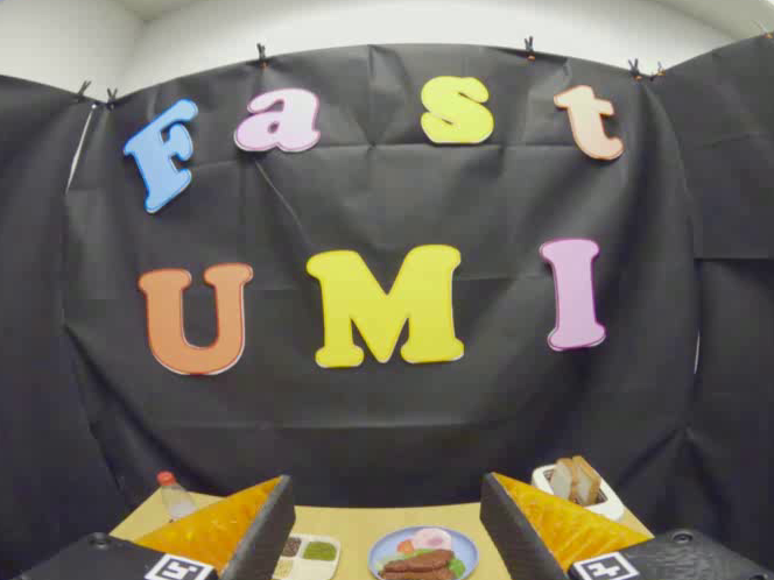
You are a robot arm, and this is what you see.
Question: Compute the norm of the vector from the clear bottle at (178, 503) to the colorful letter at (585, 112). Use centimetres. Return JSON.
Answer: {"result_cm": 141.1}

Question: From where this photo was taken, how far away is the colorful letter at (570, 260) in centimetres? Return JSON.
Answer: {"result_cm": 84.3}

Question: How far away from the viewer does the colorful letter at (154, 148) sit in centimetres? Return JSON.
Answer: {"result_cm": 76.6}

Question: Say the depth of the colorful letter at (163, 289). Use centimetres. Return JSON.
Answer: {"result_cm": 81.3}

